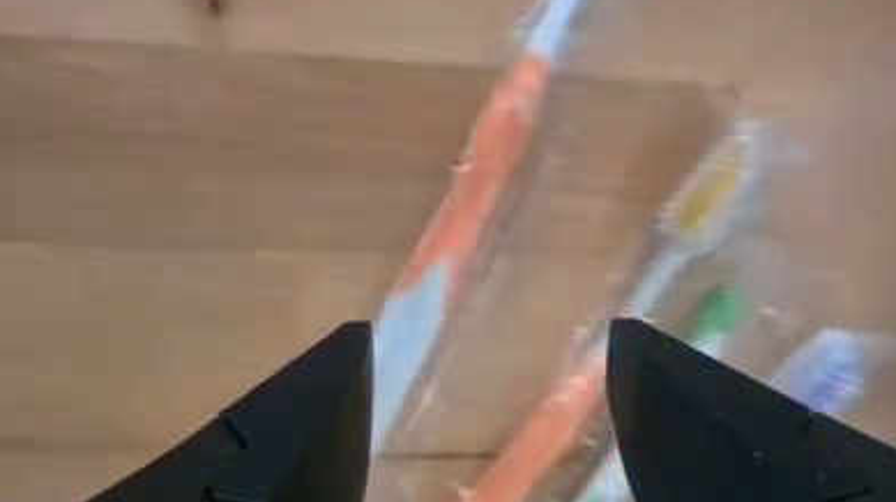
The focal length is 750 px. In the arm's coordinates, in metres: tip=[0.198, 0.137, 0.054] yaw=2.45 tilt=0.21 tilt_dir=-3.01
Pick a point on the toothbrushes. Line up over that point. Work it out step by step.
Toothbrushes: at (496, 169)
Where the gripper would land: (436, 252)
Gap right in the image ~ 0.014 m
Gap up in the image ~ 0.019 m
Image right, in the arm's axes = (cos(yaw), sin(yaw)) = (cos(2.45), sin(2.45)) = (-0.770, 0.638)
Image up, in the arm's axes = (-sin(yaw), cos(yaw)) = (-0.638, -0.770)
Move = gap right * image right + gap up * image up = 0.014 * (-0.770, 0.638) + 0.019 * (-0.638, -0.770) = (-0.023, -0.006) m
Target = tip + move = (0.198, 0.137) + (-0.023, -0.006) = (0.175, 0.131) m
Distance to move = sqrt((-0.023)**2 + (-0.006)**2) = 0.024 m
Lined up already (within 0.02 m)? 0.024 >= 0.02, so no
